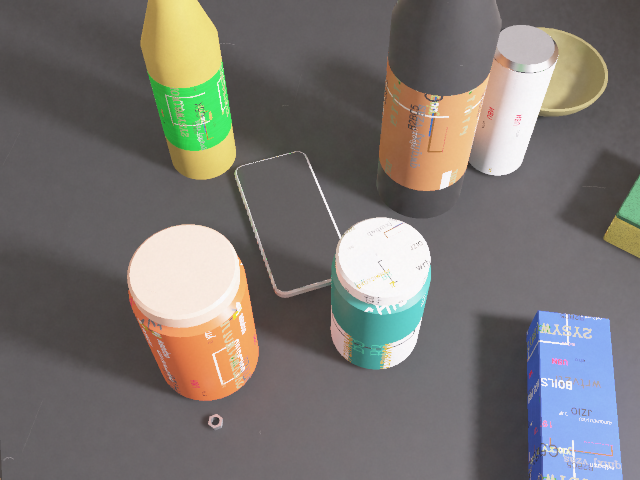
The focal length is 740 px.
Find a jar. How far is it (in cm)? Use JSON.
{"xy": [378, 292], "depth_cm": 47.4}
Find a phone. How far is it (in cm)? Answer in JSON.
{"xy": [289, 222], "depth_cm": 63.6}
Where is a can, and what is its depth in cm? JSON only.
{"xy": [512, 98], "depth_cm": 58.7}
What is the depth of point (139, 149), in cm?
69.3
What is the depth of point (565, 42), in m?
0.737
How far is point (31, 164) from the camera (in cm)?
68.4
